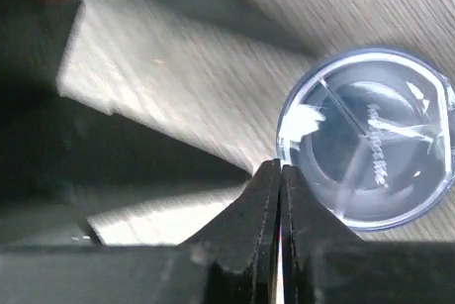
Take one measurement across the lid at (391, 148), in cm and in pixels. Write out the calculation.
Physical size ≈ 7.6 cm
Opposite edges: (313, 70), (441, 198)
Size in the image = √((441 − 313)² + (198 − 70)²) = 181 px
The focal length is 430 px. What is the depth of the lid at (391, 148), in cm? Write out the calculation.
Depth = focal length × physical size / size in the image = 430 × 7.6 / 181 = 18.1 cm
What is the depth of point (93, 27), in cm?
23.3
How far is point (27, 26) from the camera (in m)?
0.12
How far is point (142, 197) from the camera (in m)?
0.14
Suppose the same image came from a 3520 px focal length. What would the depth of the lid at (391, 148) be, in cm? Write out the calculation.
Depth = focal length × physical size / size in the image = 3520 × 7.6 / 181 = 147.8 cm
